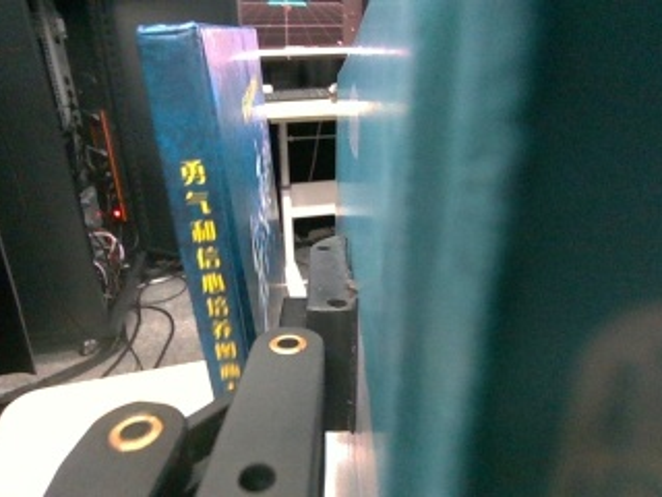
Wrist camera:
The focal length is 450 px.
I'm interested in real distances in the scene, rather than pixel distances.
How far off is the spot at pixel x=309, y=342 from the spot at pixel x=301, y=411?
Approx. 17mm
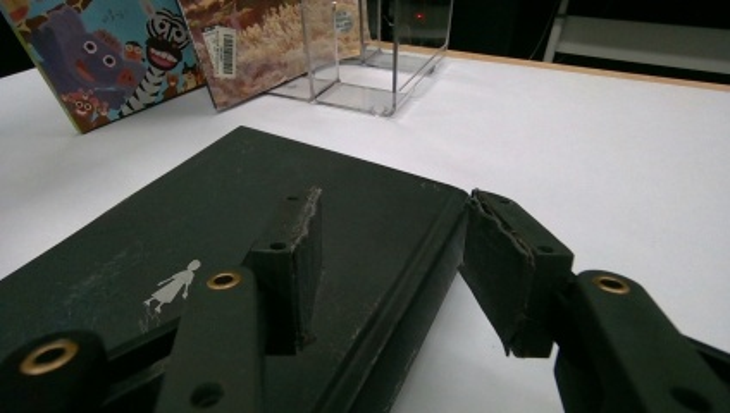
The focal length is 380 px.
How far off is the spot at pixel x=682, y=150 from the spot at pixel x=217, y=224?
Approx. 311mm
